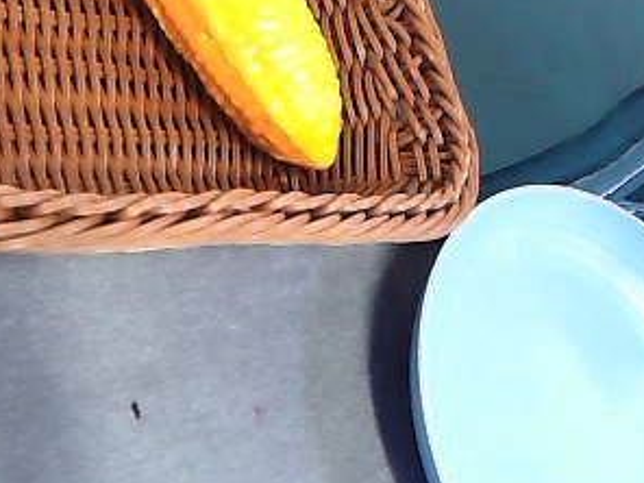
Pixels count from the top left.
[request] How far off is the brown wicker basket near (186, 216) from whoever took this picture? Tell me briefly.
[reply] Depth: 259 mm.
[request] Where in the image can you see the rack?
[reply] I can't find the rack in this picture.
